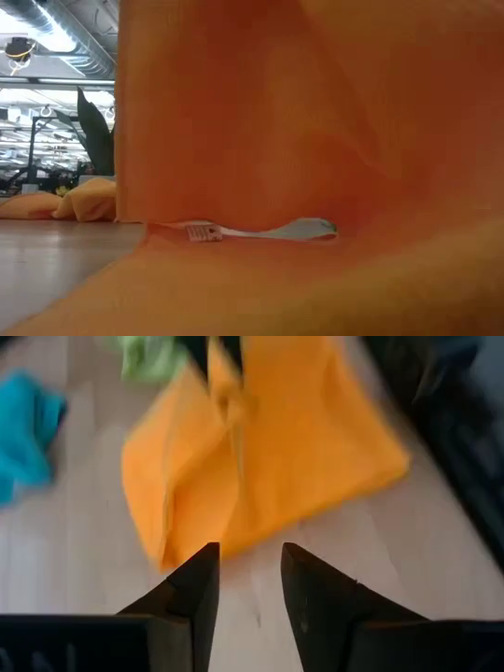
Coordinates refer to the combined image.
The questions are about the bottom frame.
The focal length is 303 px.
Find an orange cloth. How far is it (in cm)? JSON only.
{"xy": [249, 457], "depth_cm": 24.8}
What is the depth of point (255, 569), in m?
0.227
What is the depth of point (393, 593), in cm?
18.6
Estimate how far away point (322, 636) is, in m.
0.076
